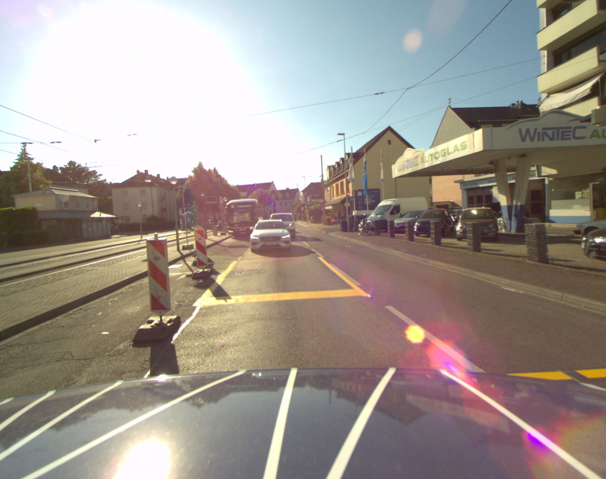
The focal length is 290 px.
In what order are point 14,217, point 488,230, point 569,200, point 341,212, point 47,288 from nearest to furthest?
point 47,288, point 488,230, point 569,200, point 14,217, point 341,212

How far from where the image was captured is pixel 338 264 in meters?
9.92

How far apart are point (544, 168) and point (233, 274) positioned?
2061cm

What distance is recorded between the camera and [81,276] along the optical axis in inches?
389

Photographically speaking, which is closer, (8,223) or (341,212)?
(8,223)

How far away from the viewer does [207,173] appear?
215 feet

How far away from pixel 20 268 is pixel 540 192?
3047 cm

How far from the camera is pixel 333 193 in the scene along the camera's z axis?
5249cm

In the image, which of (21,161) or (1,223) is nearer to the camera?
(1,223)

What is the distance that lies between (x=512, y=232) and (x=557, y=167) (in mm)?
6645

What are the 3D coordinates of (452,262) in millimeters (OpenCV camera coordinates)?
(4665, 709, 9298)

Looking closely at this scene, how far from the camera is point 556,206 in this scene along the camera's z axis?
62.7 ft

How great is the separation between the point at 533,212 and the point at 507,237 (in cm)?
1312

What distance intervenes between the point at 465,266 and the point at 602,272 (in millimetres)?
2766

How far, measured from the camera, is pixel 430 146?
51.8m

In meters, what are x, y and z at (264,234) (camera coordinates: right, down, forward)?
(-1.74, -0.27, 12.99)

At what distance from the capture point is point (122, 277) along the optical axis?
842cm

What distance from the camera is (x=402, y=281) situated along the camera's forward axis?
7252mm

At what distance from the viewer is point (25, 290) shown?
8094 millimetres

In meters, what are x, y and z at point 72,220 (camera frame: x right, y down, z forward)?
(-27.07, -2.27, 33.13)

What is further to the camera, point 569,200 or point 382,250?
point 569,200

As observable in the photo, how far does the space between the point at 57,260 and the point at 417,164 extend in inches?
788

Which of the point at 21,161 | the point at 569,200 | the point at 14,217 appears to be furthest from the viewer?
the point at 21,161
